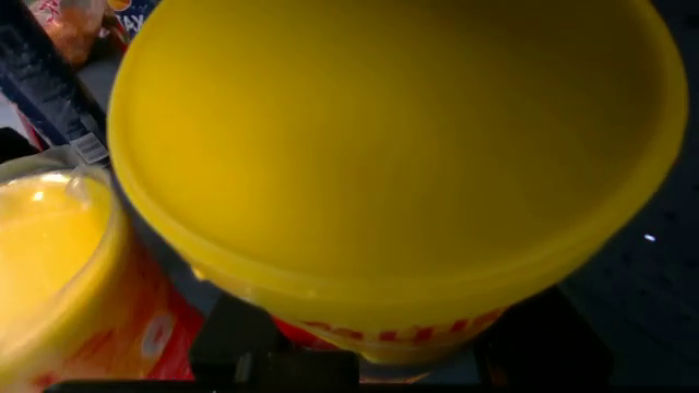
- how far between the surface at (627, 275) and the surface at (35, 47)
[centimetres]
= 52.5
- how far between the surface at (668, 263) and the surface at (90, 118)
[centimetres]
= 52.5
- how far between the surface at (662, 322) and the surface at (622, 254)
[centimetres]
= 6.0
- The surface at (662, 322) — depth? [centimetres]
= 26.0
